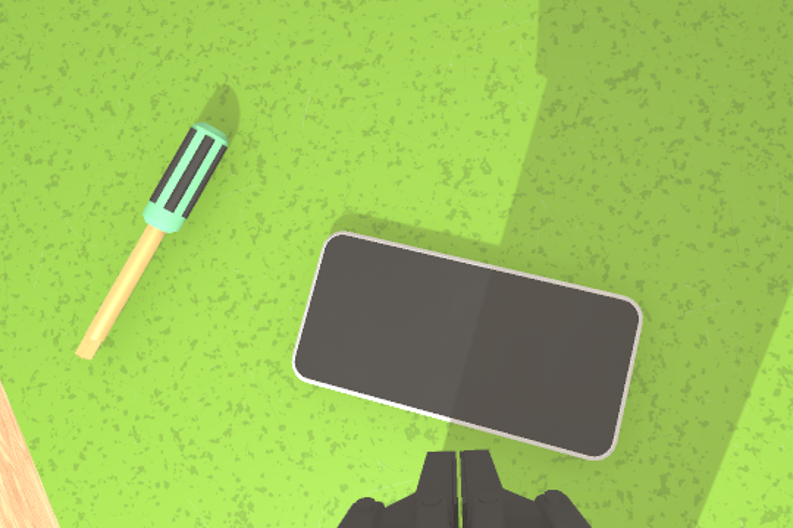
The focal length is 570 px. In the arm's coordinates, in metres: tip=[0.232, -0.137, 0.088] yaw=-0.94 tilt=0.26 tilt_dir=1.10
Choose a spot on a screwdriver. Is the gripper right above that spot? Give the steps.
Screwdriver: at (162, 222)
Spot straight below the gripper: (481, 434)
Offset right in the image ≈ -0.142 m
Offset up in the image ≈ 0.100 m
Image right, in the arm's axes = (cos(yaw), sin(yaw)) = (cos(-0.94), sin(-0.94)) = (0.590, -0.808)
Image up, in the arm's axes = (-sin(yaw), cos(yaw)) = (0.808, 0.590)
Move = offset right × image right + offset up × image up = -0.142 × (0.590, -0.808) + 0.100 × (0.808, 0.590) = (-0.003, 0.174) m
New position = tip + move = (0.232, -0.137) + (-0.003, 0.174) = (0.229, 0.037) m
Length of the move = √((-0.003)² + 0.174²) = 0.174 m
Lined up (within 0.02 m)? 0.174 ≥ 0.02, so no
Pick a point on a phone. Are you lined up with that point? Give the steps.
Phone: at (470, 343)
Spot straight below the gripper: (481, 434)
Offset right in the image ≈ -0.002 m
Offset up in the image ≈ 0.039 m
Image right, in the arm's axes = (cos(yaw), sin(yaw)) = (cos(-0.94), sin(-0.94)) = (0.590, -0.808)
Image up, in the arm's axes = (-sin(yaw), cos(yaw)) = (0.808, 0.590)
Move = offset right × image right + offset up × image up = -0.002 × (0.590, -0.808) + 0.039 × (0.808, 0.590) = (0.030, 0.025) m
New position = tip + move = (0.232, -0.137) + (0.030, 0.025) = (0.262, -0.112) m
Length of the move = √(0.030² + 0.025²) = 0.039 m
Lined up (within 0.02 m)? 0.039 ≥ 0.02, so no
